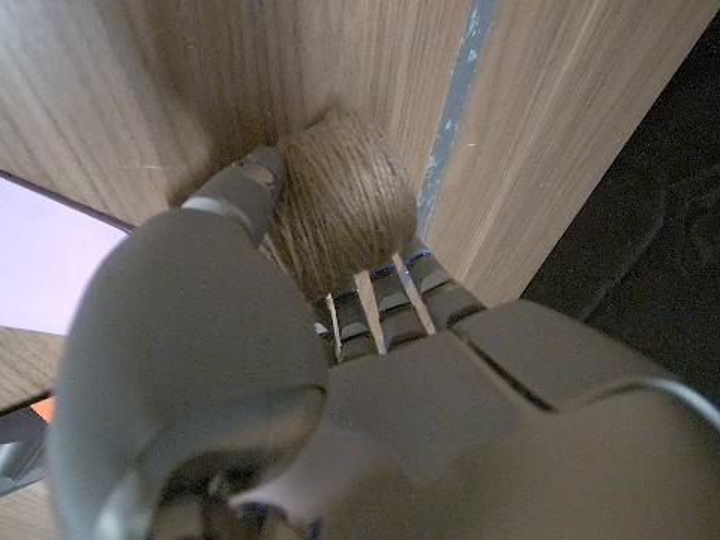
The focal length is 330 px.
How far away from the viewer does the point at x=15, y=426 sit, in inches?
7.0in
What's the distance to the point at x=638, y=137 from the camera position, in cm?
39.2cm
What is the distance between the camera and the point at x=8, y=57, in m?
0.096m
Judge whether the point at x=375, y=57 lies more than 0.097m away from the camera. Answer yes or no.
yes
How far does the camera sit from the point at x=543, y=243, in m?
0.470m
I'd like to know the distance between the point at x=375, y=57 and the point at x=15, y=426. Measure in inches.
11.6in
